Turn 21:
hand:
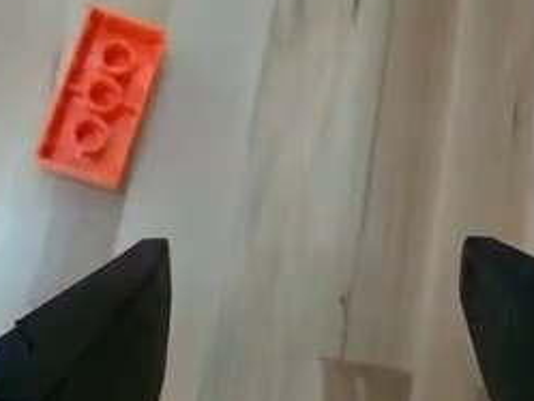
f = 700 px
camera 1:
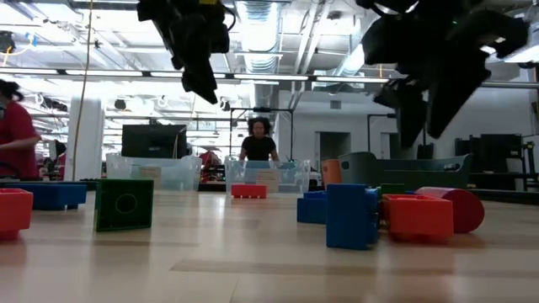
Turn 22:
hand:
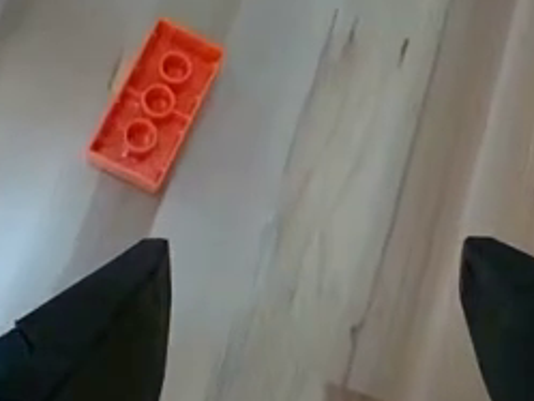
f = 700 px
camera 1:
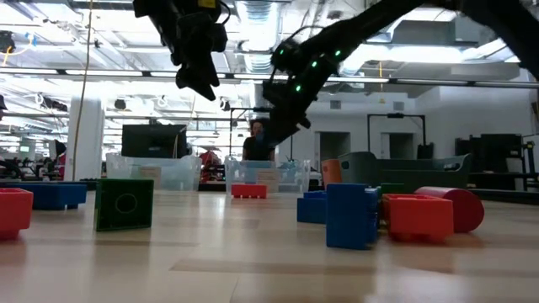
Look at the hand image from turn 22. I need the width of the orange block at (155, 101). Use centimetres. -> 3.1 cm
